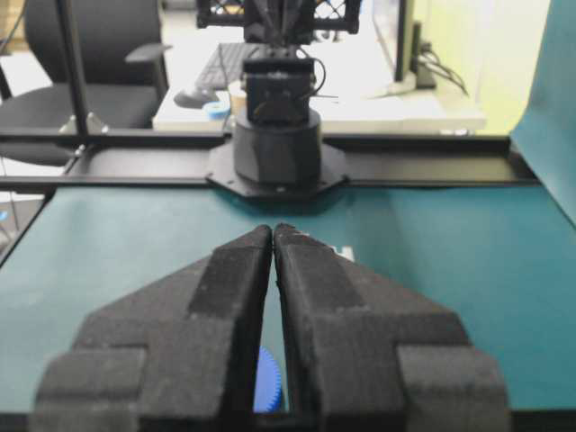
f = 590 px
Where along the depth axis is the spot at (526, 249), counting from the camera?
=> Around 585 mm.
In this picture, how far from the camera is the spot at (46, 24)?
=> Around 1757 mm.
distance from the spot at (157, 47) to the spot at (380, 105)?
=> Around 830 mm.
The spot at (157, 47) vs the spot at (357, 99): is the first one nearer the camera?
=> No.
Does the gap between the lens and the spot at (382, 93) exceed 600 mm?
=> Yes.
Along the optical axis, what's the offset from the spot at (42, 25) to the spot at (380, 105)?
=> Around -711 mm.
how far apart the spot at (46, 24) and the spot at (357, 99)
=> Around 1152 mm.
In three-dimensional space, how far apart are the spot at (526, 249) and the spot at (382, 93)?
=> Around 582 mm.
